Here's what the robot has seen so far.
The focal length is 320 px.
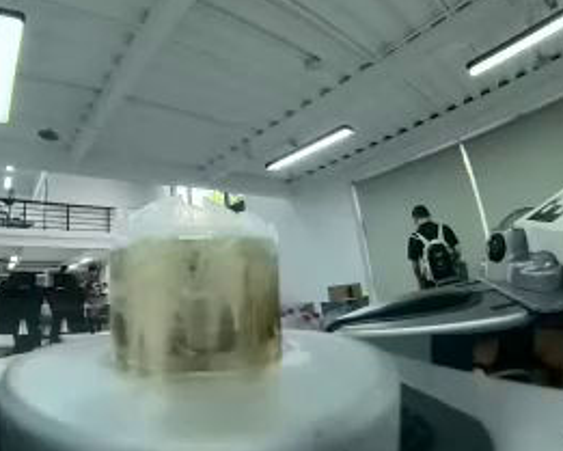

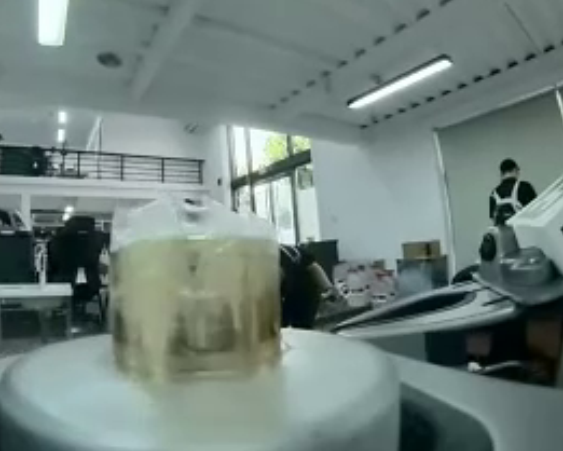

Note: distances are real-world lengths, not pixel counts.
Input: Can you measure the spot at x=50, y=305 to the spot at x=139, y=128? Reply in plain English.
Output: Close to 6.16 meters.
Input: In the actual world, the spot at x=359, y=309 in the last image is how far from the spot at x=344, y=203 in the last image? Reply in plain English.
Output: I get 2.14 meters.
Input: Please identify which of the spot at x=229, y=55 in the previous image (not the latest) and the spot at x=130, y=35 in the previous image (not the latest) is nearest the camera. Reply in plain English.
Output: The spot at x=130, y=35 in the previous image (not the latest), by the look of it.
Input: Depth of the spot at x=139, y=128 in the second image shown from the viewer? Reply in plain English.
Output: Estimated at 7.44 meters.
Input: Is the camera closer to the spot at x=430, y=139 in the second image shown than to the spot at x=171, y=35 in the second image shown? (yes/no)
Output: No
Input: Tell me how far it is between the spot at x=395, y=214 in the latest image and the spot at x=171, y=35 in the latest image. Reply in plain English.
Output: Approximately 4.62 meters.
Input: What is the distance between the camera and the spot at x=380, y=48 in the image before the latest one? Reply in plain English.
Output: I'd say 2.88 meters.
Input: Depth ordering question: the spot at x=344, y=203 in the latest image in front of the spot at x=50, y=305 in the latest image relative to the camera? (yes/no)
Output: No
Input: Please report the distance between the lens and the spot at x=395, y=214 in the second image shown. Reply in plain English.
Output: The camera is 5.71 meters from the spot at x=395, y=214 in the second image shown.
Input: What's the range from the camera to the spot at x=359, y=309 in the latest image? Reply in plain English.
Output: 5.06 meters.
